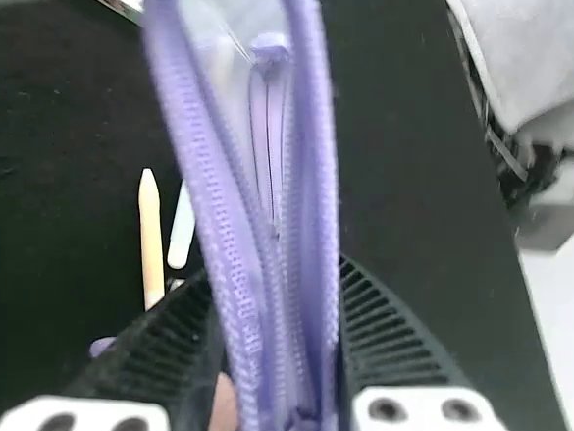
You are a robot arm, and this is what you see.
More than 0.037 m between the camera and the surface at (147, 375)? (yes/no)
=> yes
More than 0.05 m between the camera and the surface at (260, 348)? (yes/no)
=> yes
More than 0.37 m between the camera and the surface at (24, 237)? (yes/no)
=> no
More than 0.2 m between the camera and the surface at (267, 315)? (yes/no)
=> no
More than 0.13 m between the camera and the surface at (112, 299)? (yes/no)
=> yes
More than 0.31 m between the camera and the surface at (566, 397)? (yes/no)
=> yes
